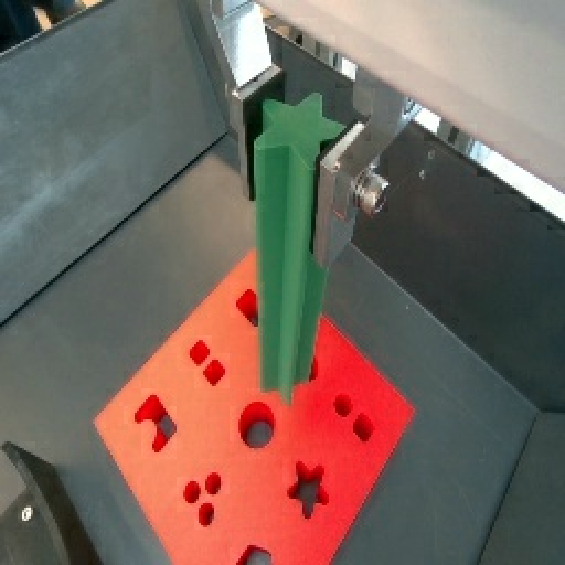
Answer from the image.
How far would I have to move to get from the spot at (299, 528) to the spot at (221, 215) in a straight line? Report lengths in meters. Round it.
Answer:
0.34 meters
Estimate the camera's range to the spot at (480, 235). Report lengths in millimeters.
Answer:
350 millimeters
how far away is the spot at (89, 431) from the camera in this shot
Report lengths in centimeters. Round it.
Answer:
39 centimeters
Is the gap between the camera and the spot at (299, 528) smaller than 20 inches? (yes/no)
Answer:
Yes
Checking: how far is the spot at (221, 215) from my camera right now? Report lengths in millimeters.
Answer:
521 millimeters
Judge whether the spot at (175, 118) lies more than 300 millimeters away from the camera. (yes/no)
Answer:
Yes
